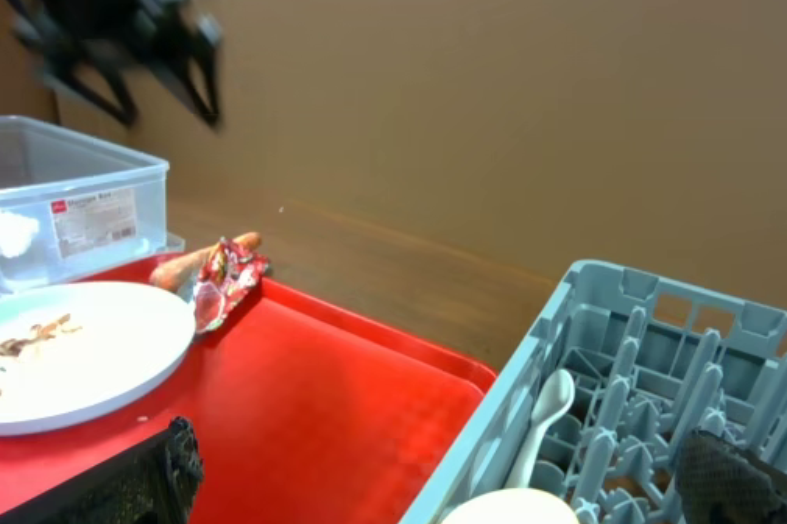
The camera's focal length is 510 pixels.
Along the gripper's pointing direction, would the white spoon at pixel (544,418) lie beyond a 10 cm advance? yes
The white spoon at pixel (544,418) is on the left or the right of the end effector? Measured against the claw, the white spoon at pixel (544,418) lies right.
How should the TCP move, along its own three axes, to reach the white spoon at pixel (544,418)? In the gripper frame, the offset from the fingertips to the white spoon at pixel (544,418) is 7.1 cm to the right, 16.2 cm down and 19.6 cm forward.
